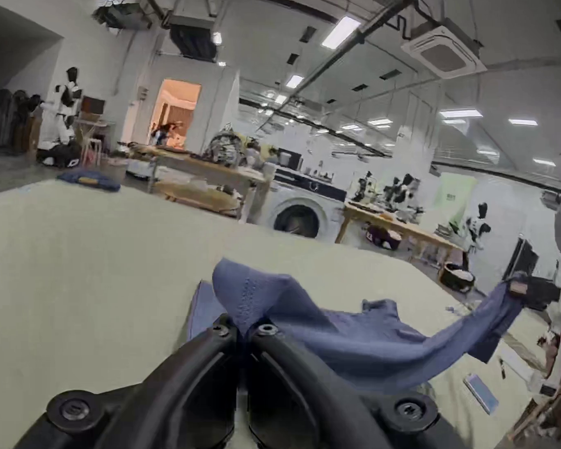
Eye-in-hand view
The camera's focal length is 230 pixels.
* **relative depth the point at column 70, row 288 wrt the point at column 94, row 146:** -9 feet
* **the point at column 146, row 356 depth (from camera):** 1 foot
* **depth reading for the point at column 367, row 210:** 6 feet
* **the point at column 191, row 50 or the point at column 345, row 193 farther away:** The point at column 191, row 50
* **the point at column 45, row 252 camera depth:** 1 foot
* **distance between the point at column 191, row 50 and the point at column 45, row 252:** 21 feet
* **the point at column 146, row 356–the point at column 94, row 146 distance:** 15 feet
